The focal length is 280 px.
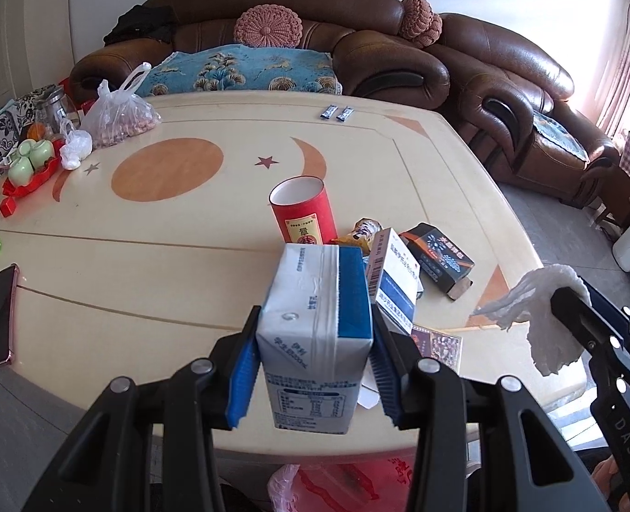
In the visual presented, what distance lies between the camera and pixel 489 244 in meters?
0.38

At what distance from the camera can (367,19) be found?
3.862 ft

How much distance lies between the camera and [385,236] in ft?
0.84

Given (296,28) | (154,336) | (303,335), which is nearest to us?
(303,335)

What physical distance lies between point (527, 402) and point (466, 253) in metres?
0.34

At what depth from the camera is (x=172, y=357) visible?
23.7 centimetres

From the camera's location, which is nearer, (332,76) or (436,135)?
(436,135)

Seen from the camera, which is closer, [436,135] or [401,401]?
[401,401]

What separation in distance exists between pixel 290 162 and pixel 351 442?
1.332 feet

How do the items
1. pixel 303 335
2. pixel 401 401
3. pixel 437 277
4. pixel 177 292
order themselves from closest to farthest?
pixel 401 401, pixel 303 335, pixel 177 292, pixel 437 277

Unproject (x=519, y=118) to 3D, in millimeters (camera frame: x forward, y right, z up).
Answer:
(1018, 1017, 669)

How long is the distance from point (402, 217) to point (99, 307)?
1.353ft

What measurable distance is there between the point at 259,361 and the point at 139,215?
1.139 feet

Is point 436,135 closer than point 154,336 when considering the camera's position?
No

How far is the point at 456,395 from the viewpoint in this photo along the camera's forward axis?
0.06m

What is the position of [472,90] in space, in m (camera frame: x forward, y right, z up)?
(0.963, 0.702, 0.727)

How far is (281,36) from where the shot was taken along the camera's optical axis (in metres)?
1.14

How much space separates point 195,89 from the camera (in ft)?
3.14

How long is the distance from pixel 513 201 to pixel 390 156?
1.27 meters

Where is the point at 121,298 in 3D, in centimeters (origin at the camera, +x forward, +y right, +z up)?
(26.5, -21.9, -5.0)

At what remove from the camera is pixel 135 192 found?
0.38 m

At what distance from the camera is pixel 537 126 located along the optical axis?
104.7 centimetres

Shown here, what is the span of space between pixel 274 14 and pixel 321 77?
0.61 meters
